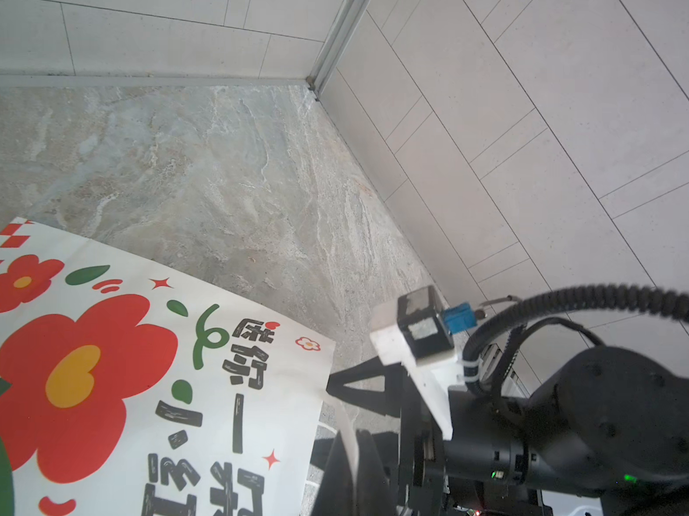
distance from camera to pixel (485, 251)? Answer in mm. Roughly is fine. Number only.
629
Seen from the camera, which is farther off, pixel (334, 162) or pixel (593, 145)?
pixel (334, 162)
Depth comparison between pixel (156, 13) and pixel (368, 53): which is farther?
pixel (368, 53)
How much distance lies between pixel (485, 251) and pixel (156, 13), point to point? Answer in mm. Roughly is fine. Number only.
683
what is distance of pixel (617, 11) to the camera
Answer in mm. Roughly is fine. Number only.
407
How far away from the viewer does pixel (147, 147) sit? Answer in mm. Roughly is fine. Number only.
435
